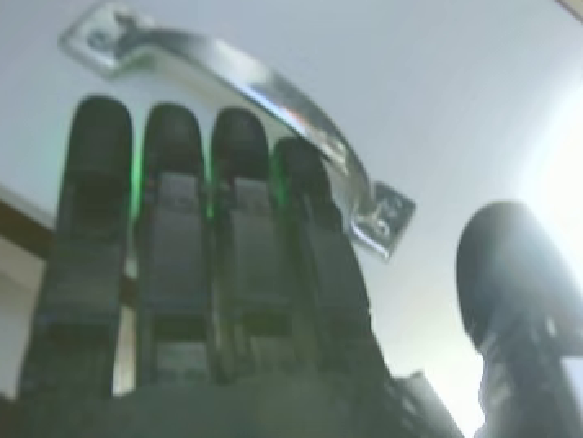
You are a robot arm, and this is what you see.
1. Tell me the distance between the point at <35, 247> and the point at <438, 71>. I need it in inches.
Approximately 8.5 in.
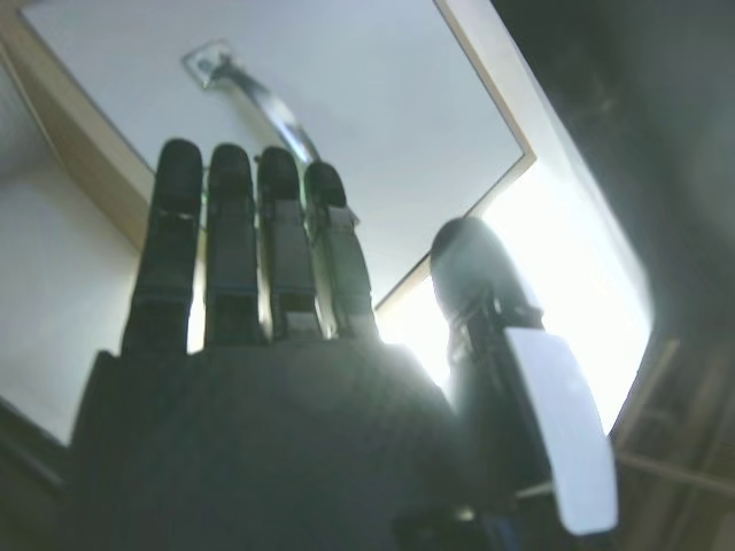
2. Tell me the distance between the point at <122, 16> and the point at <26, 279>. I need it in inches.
Approximately 10.7 in.
